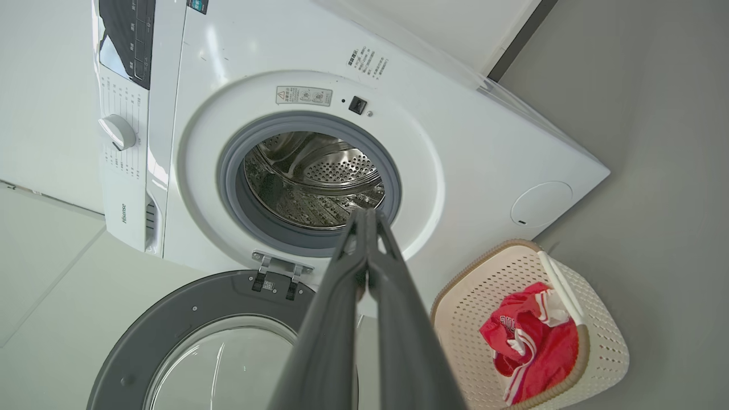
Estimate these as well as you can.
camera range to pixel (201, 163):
49 centimetres.
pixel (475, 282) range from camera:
59 centimetres.
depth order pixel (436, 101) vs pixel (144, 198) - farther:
Pixel (144, 198).
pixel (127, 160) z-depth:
48 centimetres.
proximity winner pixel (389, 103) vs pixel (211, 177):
Pixel (389, 103).
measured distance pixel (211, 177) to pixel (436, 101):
41 centimetres.
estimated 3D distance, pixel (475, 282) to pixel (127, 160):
70 centimetres.
